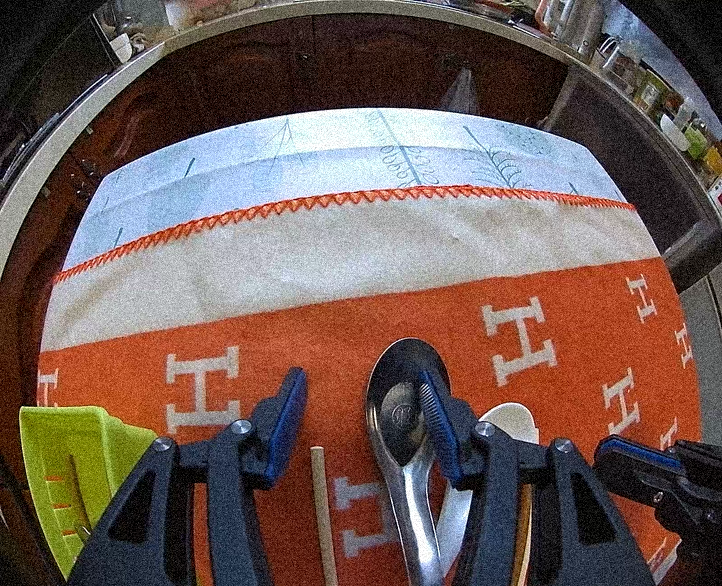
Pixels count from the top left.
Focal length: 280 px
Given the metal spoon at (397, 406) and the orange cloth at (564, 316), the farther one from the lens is the orange cloth.
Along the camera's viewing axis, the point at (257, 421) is eighty-one millimetres out.
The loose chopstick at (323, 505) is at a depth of one hundred millimetres.
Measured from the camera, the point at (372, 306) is one hundred forty millimetres away.
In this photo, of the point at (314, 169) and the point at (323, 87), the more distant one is the point at (323, 87).
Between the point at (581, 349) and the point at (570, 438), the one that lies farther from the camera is the point at (581, 349).
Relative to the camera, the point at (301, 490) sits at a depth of one hundred five millimetres.
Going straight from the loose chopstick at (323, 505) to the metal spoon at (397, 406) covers fifty-eight millimetres.
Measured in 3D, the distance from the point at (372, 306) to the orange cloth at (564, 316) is one hundred twenty-five millimetres.
